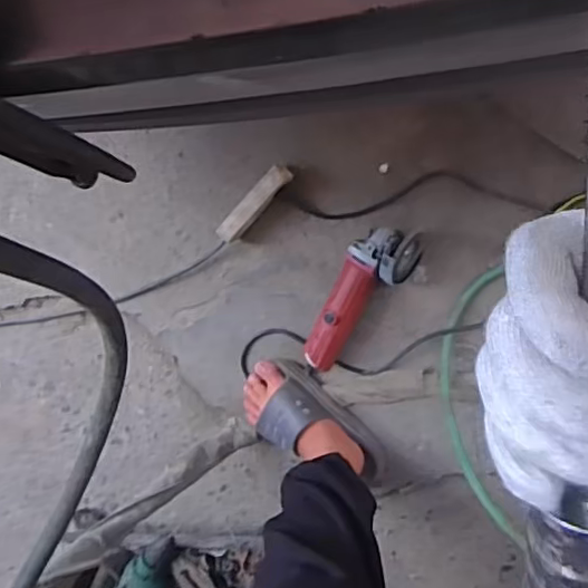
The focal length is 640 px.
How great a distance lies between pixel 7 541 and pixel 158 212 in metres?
0.72

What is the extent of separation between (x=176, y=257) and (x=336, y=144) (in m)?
0.35

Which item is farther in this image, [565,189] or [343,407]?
[343,407]

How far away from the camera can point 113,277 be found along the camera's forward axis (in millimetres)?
1202

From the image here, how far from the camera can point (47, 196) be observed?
1.19 m

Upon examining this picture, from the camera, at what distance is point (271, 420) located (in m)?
1.10

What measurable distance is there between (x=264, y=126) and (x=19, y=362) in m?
0.64

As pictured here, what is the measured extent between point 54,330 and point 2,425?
214mm

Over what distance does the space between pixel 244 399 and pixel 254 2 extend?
0.92 meters

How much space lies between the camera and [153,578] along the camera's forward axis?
113.7cm

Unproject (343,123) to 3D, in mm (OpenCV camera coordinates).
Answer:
(86, -282, 1018)

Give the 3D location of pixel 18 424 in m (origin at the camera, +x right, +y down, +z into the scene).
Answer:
(-0.494, 0.230, 1.312)

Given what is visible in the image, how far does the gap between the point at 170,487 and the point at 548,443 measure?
3.128 ft

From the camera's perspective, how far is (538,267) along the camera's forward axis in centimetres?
18.5

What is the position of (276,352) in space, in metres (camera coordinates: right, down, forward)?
(-0.020, 0.091, 1.117)

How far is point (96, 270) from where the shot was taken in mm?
1198

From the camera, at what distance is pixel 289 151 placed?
1.08 meters

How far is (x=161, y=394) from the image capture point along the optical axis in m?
1.25

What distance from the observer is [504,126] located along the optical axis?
0.95m
